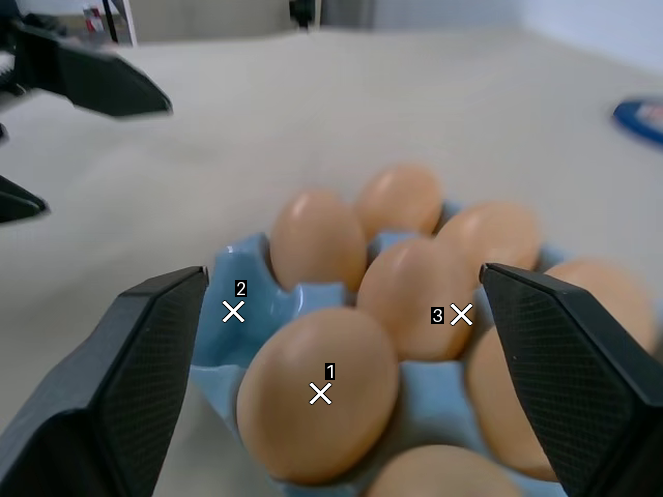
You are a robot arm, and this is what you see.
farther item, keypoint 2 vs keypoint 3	keypoint 2
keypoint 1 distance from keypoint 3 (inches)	2.3
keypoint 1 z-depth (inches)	4.3
